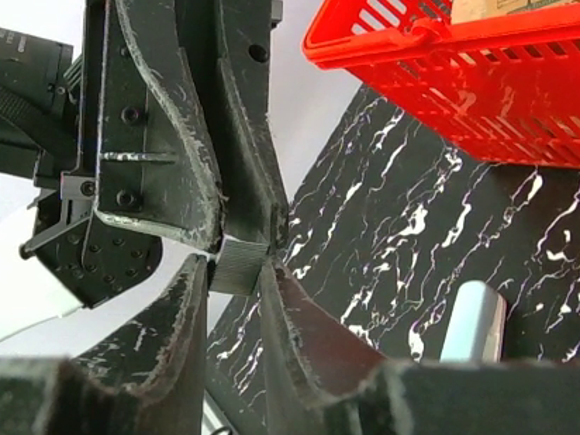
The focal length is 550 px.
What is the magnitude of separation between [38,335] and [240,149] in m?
0.683

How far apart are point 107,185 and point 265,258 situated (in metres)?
0.080

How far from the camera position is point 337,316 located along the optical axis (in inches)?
25.57

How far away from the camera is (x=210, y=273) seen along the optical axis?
0.467 ft

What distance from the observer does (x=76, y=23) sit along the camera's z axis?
2.135 ft

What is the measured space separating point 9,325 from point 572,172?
1.599ft

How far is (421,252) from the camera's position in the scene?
23.85 inches

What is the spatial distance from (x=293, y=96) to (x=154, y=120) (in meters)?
0.653

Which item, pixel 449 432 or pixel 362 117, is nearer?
pixel 449 432

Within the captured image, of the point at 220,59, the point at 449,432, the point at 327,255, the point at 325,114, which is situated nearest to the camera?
the point at 449,432

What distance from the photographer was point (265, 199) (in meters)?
0.146

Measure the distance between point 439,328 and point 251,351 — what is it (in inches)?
10.53

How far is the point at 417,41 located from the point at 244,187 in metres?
0.262

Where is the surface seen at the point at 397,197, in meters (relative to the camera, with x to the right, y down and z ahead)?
(0.127, -0.024, 0.670)

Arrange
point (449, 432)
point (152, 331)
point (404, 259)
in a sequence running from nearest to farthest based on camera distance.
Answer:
point (449, 432)
point (152, 331)
point (404, 259)

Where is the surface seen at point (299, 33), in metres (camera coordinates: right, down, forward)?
(0.013, -0.270, 0.802)

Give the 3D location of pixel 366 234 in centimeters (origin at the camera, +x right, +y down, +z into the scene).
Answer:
(9.2, 2.0, 67.9)

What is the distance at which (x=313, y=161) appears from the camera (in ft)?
2.727

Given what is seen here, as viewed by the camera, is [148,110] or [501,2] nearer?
[148,110]

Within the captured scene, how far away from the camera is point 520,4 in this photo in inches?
17.13

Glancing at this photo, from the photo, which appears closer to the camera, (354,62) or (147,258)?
(147,258)

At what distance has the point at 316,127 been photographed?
2.792ft

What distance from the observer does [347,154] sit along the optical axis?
78.0 centimetres
